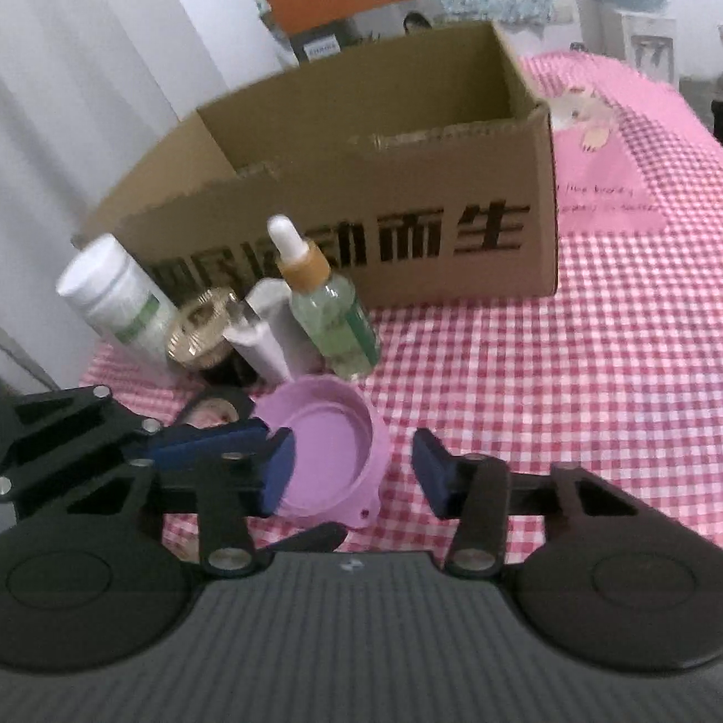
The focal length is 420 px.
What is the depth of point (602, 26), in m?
1.104
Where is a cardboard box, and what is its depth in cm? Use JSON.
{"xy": [409, 154], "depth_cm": 16.8}
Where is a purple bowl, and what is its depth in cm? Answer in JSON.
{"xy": [344, 447], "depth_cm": 16.1}
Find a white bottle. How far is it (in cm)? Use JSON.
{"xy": [109, 290], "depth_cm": 22.5}
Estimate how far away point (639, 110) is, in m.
0.294
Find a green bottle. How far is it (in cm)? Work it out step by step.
Location: (325, 305)
Opposite edges: (294, 314), (345, 277)
Size in the image = sqrt((345 - 294)^2 + (314 - 277)^2) = 63 px
True size ≈ 3.1 cm
Distance = focal length * true size / size in the image = 420 * 3.1 / 63 = 20.7 cm
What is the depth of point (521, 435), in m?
0.184
